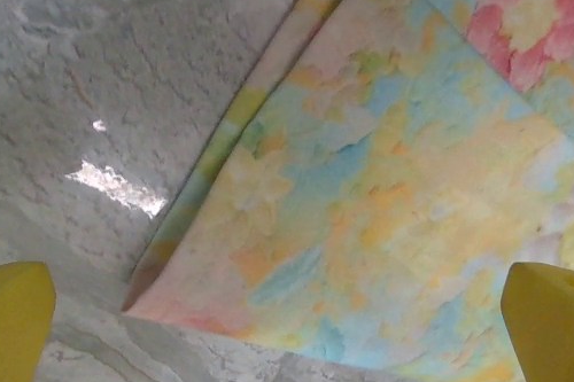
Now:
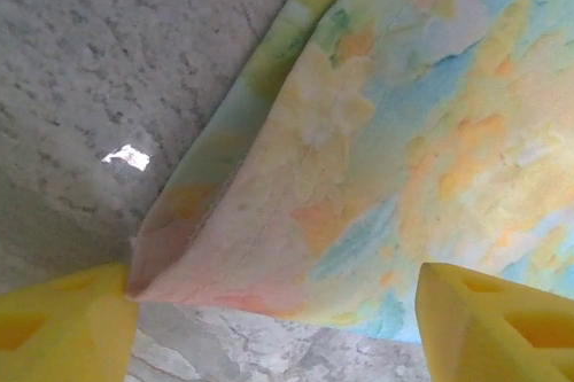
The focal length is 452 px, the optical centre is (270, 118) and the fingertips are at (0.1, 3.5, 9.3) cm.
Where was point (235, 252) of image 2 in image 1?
[189, 281]
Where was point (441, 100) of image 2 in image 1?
[349, 175]
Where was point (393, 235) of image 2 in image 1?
[320, 274]
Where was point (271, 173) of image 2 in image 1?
[212, 229]
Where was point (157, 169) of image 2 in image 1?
[144, 227]
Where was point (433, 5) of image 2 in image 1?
[326, 114]
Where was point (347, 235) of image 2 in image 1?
[277, 272]
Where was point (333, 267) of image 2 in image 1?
[268, 296]
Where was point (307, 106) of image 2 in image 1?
[238, 185]
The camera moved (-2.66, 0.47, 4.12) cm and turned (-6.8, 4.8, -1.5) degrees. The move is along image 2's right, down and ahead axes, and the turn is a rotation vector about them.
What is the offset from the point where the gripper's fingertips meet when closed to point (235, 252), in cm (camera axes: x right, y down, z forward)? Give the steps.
Same point in image 1: (189, 281)
Lens distortion: small
With the camera's turn undone = (189, 281) rotated by (6.8, -4.8, 1.5) degrees = (149, 222)
Shift in x = 149 − 235 = -86 px
Pixels from centre = 149 − 270 = -121 px
Depth = (focal length × move right − pixels from centre × move ahead) ÷ shift = (452 × (-2.66) − (-121) × 4.12) ÷ (-86) = (-1202.32 − (-498.52)) ÷ (-86) = -703.8 ÷ (-86) = 8.2 cm
Right of the camera = (x − centre x) × depth ÷ focal length = (235 − 270) × 8.2 ÷ 452 = -0.6 cm
Down from the camera = (y − centre y) × depth ÷ focal length = (252 − 118) × 8.2 ÷ 452 = 2.4 cm
Offset = (right, down, depth) − fingertips = (-0.6, 2.4, 8.2) − (0.1, 3.5, 9.3) = (-0.7, -1.1, -1.1) cm
Would closing now pinch that exact spot? maybe
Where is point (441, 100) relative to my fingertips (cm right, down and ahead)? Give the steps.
Same point in image 1: (349, 175)
Lens distortion: small
With the camera's turn undone = (349, 175) rotated by (6.8, -4.8, 1.5) degrees = (309, 122)
Shift in x = 309 − 441 = -132 px
Pixels from centre = 309 − 270 = 39 px
Depth = (focal length × move right − pixels from centre × move ahead) ÷ shift = (452 × (-2.66) − 39 × 4.12) ÷ (-132) = (-1202.32 − 160.68) ÷ (-132) = -1363 ÷ (-132) = 10.3 cm
Right of the camera = (x − centre x) × depth ÷ focal length = (441 − 270) × 10.3 ÷ 452 = 3.9 cm
Down from the camera = (y − centre y) × depth ÷ focal length = (100 − 118) × 10.3 ÷ 452 = -0.4 cm
Offset = (right, down, depth) − fingertips = (3.9, -0.4, 10.3) − (0.1, 3.5, 9.3) = (3.8, -3.9, 1.0) cm
Would closing now pinch that exact spot? no
